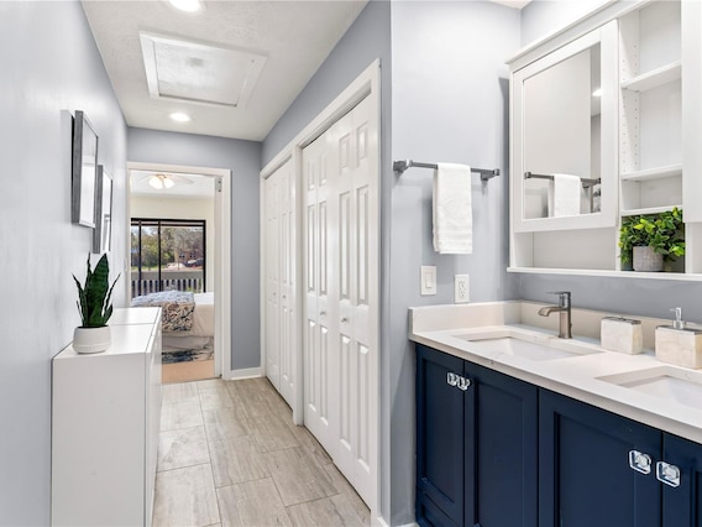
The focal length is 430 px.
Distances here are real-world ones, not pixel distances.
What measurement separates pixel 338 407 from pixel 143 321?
48.0 inches

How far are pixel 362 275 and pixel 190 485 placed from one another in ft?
4.84

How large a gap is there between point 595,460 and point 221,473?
2033mm

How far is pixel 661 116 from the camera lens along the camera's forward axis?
147 centimetres

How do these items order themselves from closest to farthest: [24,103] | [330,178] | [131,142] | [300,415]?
[24,103] → [330,178] → [300,415] → [131,142]

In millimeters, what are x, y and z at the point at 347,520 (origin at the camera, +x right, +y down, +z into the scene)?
(-14, 1201, 2014)

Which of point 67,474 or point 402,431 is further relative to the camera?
point 402,431

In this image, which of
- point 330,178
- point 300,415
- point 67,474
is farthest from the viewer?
point 300,415

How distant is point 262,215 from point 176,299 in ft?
7.36

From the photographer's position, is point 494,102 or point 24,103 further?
point 494,102

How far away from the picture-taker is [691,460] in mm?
881

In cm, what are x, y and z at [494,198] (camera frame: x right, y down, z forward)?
(68, -31, 204)

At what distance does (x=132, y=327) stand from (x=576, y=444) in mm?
2020

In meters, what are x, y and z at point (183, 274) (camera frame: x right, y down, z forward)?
(-3.48, 0.22, 8.96)

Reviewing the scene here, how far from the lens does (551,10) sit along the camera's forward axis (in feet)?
6.29

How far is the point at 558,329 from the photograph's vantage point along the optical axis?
6.24ft

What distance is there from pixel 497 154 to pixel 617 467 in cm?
143

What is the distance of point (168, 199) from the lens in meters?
8.71

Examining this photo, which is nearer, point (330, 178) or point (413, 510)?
point (413, 510)

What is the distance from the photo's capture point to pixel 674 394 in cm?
127

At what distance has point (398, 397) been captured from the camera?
1.87 m

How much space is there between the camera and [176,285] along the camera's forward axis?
8.92 meters

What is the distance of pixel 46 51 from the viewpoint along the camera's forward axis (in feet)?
4.84
